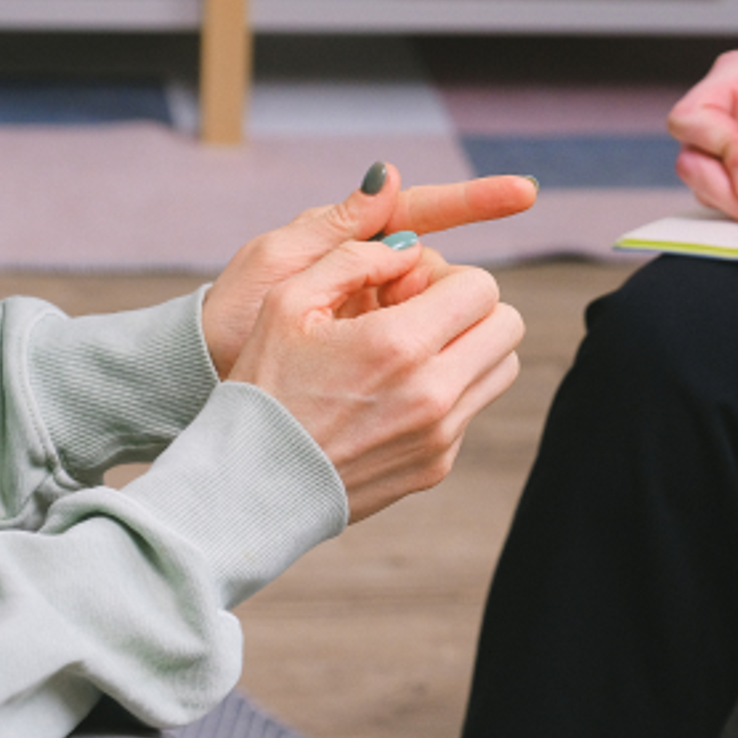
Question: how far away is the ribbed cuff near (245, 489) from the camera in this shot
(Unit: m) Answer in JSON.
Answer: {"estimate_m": 0.867}

